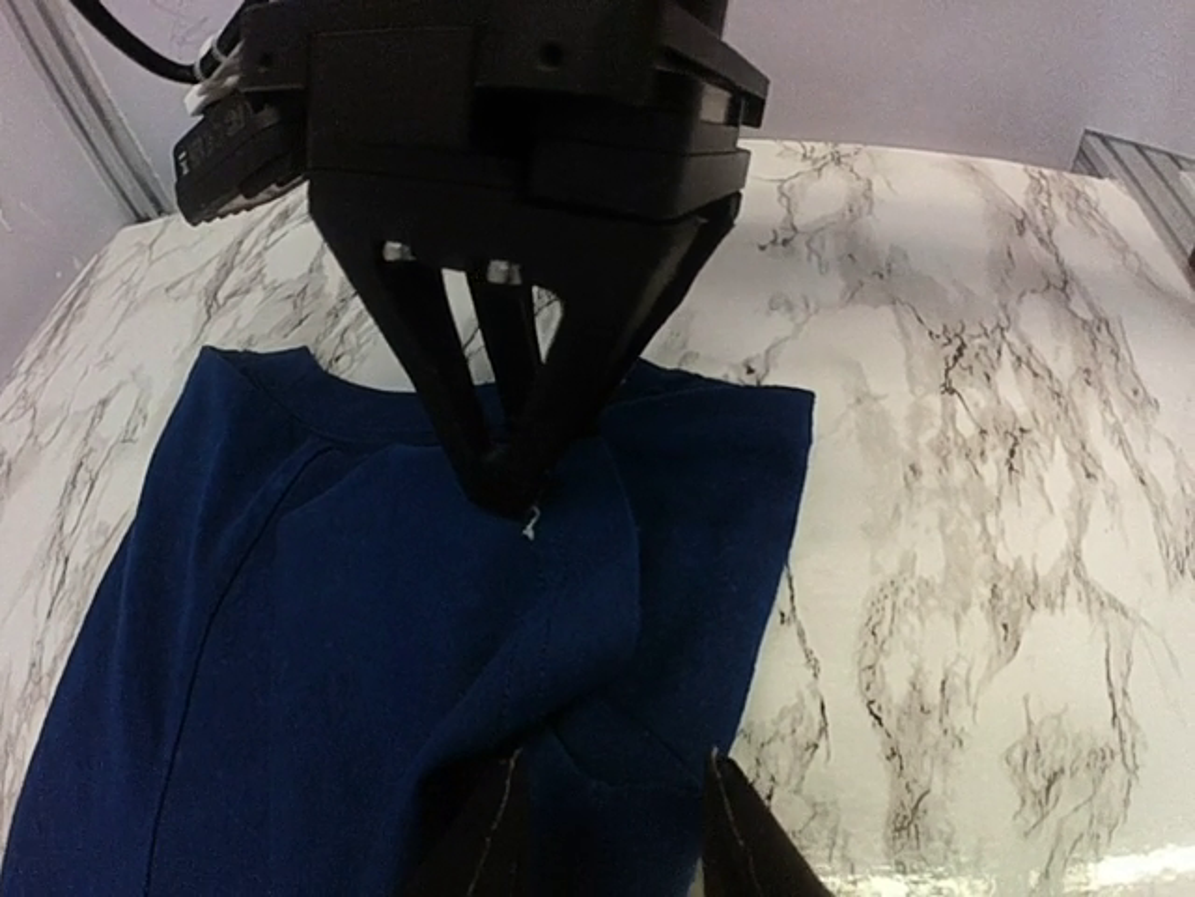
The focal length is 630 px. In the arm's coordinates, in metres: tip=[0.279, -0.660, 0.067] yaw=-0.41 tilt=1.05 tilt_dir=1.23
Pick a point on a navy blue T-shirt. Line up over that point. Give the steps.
Navy blue T-shirt: at (312, 634)
Spot straight below the gripper: (637, 804)
Error right in the picture ≈ -0.085 m
Error up in the picture ≈ 0.039 m
Picture right, in the arm's axes = (cos(yaw), sin(yaw)) = (cos(-0.41), sin(-0.41)) = (0.917, -0.399)
Picture up, in the arm's axes = (-sin(yaw), cos(yaw)) = (0.399, 0.917)
Move = error right · picture right + error up · picture up = -0.085 · (0.917, -0.399) + 0.039 · (0.399, 0.917) = (-0.062, 0.070) m
Target = tip + move = (0.279, -0.660) + (-0.062, 0.070) = (0.217, -0.590) m
Length of the move = √((-0.062)² + 0.070²) = 0.094 m
Already lined up (within 0.02 m)? 0.094 ≥ 0.02, so no
